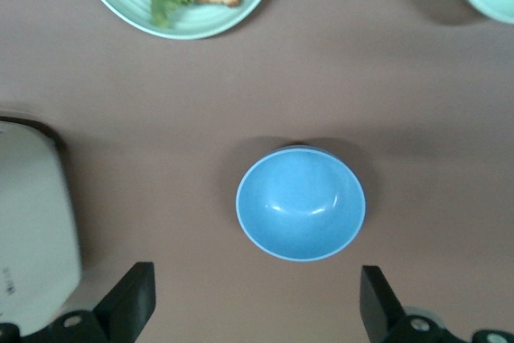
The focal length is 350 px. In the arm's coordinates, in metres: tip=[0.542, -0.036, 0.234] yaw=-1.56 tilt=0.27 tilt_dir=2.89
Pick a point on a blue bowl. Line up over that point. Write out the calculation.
Blue bowl: at (300, 201)
Spot straight below the gripper: (285, 132)
Error right in the image ≈ 0.016 m
Error up in the image ≈ -0.082 m
Image right, in the arm's axes = (cos(yaw), sin(yaw)) = (cos(-1.56), sin(-1.56)) = (0.011, -1.000)
Image up, in the arm's axes = (-sin(yaw), cos(yaw)) = (1.000, 0.011)
Move = error right × image right + error up × image up = 0.016 × (0.011, -1.000) + (-0.082) × (1.000, 0.011) = (-0.082, -0.017) m
New position = tip + move = (0.542, -0.036) + (-0.082, -0.017) = (0.460, -0.053) m
Distance to move = √((-0.082)² + (-0.017)²) = 0.084 m
Lined up to begin with (within 0.02 m)? 0.084 ≥ 0.02, so no
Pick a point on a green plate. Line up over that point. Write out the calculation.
Green plate: at (196, 21)
Spot straight below the gripper: (285, 132)
Error right in the image ≈ -0.086 m
Error up in the image ≈ 0.120 m
Image right, in the arm's axes = (cos(yaw), sin(yaw)) = (cos(-1.56), sin(-1.56)) = (0.011, -1.000)
Image up, in the arm's axes = (-sin(yaw), cos(yaw)) = (1.000, 0.011)
Move = error right × image right + error up × image up = -0.086 × (0.011, -1.000) + 0.120 × (1.000, 0.011) = (0.119, 0.087) m
New position = tip + move = (0.542, -0.036) + (0.119, 0.087) = (0.661, 0.051) m
Distance to move = √(0.119² + 0.087²) = 0.147 m
Lined up to begin with (within 0.02 m)? 0.147 ≥ 0.02, so no
